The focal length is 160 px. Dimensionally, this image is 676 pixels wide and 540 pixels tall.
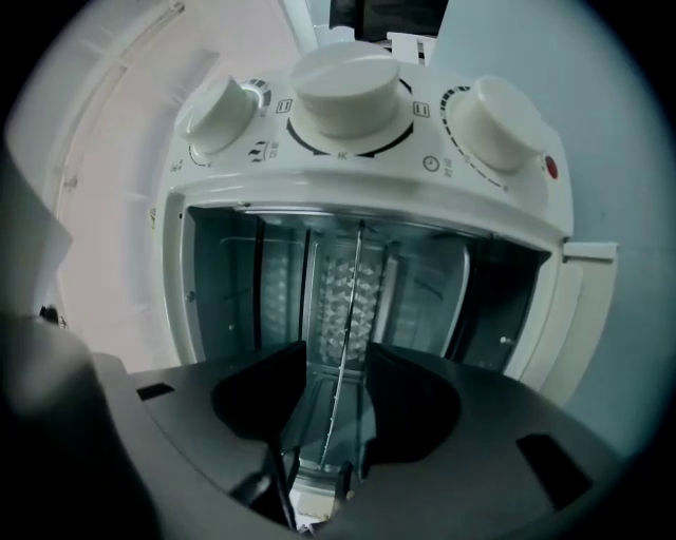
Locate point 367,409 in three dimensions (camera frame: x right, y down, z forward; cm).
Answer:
(5.2, 26.7, 23.9)

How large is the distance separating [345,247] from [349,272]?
0.05 metres

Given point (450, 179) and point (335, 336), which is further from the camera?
point (335, 336)

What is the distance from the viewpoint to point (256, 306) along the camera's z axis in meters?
0.14

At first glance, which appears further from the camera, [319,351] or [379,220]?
[319,351]

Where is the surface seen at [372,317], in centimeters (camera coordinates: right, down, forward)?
(6.6, 10.2, 31.2)

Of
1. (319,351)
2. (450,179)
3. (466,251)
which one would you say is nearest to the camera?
(450,179)

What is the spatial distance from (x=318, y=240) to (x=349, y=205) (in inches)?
9.90

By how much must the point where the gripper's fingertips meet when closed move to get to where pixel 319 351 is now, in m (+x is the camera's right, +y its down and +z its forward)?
(-0.039, 0.139, 0.231)

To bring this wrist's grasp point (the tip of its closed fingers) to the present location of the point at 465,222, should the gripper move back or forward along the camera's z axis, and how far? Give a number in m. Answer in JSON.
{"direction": "back", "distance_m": 0.054}

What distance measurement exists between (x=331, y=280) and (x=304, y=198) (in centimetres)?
26.0

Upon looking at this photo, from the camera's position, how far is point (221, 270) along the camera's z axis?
10.6 cm

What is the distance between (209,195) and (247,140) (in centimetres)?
3.3

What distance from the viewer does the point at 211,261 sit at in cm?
9.5

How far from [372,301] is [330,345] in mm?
139

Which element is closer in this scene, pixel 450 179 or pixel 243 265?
pixel 450 179

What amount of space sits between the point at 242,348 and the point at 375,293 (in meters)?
0.24

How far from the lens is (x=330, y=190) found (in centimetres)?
5.5

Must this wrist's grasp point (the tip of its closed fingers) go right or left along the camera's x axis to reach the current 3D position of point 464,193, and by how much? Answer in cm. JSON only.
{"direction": "right", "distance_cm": 5.2}

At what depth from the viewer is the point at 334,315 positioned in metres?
0.32

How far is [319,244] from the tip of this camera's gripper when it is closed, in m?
0.23

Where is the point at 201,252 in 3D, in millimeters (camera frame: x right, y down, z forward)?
(-90, -10, 85)

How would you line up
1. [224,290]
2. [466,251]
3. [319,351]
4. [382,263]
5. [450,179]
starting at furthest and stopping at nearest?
1. [319,351]
2. [382,263]
3. [224,290]
4. [466,251]
5. [450,179]

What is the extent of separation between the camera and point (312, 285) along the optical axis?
1.045 feet

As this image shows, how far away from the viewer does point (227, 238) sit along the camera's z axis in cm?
10.6

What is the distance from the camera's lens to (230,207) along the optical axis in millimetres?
73

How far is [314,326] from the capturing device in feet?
1.09
